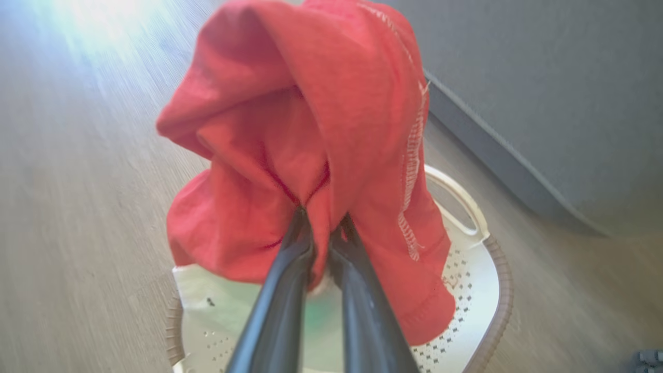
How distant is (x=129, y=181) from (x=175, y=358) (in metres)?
0.35

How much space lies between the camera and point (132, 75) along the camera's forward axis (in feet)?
1.77

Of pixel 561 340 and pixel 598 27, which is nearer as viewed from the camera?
pixel 598 27

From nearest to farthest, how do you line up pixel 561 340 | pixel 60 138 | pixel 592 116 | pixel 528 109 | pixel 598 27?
pixel 598 27
pixel 592 116
pixel 528 109
pixel 561 340
pixel 60 138

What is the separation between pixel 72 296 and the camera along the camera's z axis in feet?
1.16

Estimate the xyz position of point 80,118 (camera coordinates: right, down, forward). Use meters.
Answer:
(-0.496, -0.120, 0.485)

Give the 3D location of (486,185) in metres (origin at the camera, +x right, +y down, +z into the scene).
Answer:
(0.289, 0.012, 0.466)

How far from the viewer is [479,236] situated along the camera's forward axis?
0.846 feet

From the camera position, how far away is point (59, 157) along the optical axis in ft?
1.47

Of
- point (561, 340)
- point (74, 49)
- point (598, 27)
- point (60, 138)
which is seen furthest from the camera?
point (74, 49)

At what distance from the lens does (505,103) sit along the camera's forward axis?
316 mm

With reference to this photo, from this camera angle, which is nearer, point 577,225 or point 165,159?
point 577,225

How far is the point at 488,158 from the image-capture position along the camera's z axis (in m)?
0.38

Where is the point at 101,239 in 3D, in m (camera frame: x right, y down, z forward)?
(-0.362, 0.095, 0.391)

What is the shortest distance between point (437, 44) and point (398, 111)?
34.4 cm

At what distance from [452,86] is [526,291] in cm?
34.1

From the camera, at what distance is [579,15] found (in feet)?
0.73

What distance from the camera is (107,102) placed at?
19.88 inches

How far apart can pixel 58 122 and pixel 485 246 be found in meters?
0.75

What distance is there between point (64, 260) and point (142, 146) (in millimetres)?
218

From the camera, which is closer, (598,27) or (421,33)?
(598,27)

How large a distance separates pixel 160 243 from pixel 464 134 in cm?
50.9

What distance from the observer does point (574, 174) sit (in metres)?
0.28
